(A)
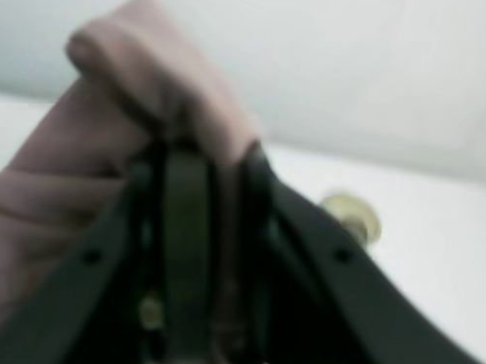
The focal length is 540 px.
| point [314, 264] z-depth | 8.3 cm |
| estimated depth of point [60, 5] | 47.6 cm |
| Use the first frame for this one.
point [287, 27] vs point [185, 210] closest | point [185, 210] |
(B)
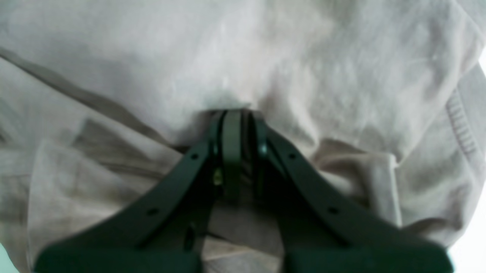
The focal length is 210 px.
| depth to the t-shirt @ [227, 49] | 11.1 cm |
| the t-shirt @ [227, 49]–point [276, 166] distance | 6.9 cm |
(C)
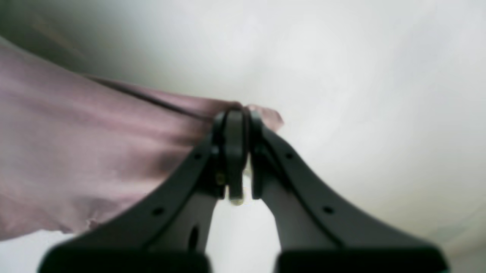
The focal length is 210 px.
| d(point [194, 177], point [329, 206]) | 4.5 cm |
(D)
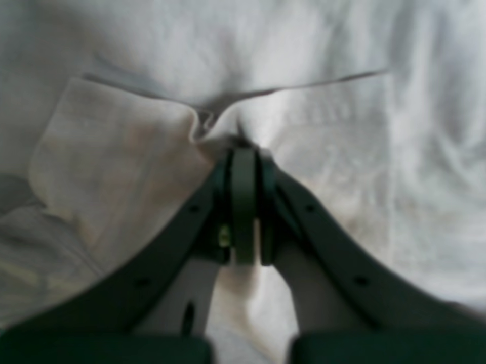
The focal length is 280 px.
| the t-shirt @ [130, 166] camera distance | 13.5 cm |
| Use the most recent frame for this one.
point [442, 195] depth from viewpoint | 13.9 cm |
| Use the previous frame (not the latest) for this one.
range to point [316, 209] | 5.9 cm |
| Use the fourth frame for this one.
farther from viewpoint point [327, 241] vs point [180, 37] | point [180, 37] |
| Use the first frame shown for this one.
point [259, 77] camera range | 55.8 cm |
